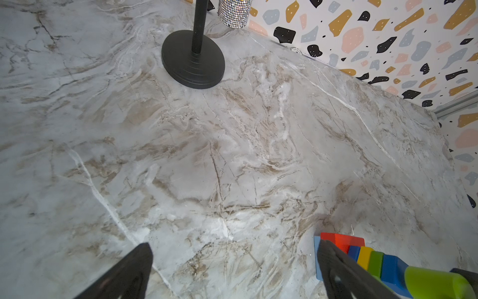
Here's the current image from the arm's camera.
the black round stand at pixel (x=191, y=55) lateral offset from jaws - 0.075m left
the blue block at pixel (x=394, y=266) lateral offset from jaws - 0.187m right
jaw tip to the glittery silver microphone at pixel (x=233, y=10) distance - 0.244m
fingertip plane to the blue block at pixel (x=394, y=266) - 0.059m
remaining stroke from the fingertips to the black round stand at pixel (x=191, y=55) - 0.283m
